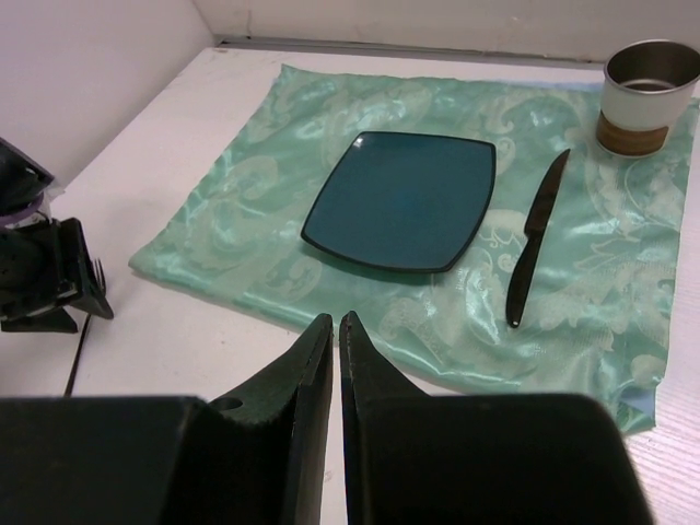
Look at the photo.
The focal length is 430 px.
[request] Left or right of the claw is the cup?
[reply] right
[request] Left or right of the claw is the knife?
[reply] right
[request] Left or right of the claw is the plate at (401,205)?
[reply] right
